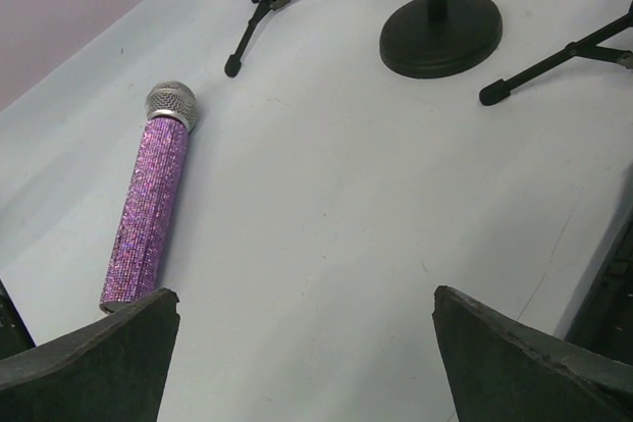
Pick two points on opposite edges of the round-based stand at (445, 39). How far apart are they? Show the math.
True size ~ 10.6 cm
Edges: (380, 39), (499, 39)
Apparent size = 499 - 380 = 119 px
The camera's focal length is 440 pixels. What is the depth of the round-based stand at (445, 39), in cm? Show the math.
Depth = focal length * true size / apparent size = 440 * 10.6 / 119 = 39.2 cm
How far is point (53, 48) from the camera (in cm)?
65.2
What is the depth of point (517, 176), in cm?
31.3
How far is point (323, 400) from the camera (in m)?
0.273
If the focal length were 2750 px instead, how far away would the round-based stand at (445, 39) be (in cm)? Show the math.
Depth = focal length * true size / apparent size = 2750 * 10.6 / 119 = 245.0 cm
